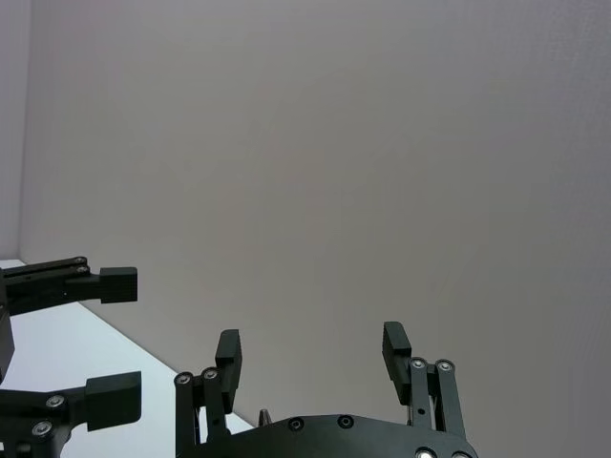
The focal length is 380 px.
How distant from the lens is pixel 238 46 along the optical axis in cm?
35.8

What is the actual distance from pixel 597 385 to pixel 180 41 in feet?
1.512

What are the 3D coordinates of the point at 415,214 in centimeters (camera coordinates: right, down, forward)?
(8.3, -1.1, 27.5)

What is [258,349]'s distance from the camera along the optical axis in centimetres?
37.6

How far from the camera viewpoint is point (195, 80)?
0.394 meters

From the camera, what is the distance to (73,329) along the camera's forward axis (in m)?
0.467

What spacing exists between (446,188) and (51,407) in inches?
9.66

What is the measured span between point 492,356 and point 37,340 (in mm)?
480

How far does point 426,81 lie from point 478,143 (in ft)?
0.190

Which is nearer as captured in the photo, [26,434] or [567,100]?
[26,434]

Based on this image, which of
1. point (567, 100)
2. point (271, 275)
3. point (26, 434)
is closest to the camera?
point (26, 434)

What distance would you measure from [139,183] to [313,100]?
26.1 centimetres

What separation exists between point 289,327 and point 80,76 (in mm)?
457

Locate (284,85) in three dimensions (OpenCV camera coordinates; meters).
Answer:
(-0.016, -0.128, 0.333)

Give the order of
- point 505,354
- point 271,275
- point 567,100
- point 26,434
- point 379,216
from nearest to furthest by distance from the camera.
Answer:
1. point 26,434
2. point 567,100
3. point 505,354
4. point 379,216
5. point 271,275

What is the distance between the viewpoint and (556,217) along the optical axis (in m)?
0.226

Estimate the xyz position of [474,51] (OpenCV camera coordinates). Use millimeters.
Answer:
(112, -117, 243)

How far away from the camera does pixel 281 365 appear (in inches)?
14.20

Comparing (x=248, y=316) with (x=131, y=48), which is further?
(x=131, y=48)

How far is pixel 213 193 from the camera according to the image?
0.394 metres

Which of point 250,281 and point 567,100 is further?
point 250,281

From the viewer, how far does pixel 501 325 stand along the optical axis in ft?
0.814

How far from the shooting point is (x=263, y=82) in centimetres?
34.6
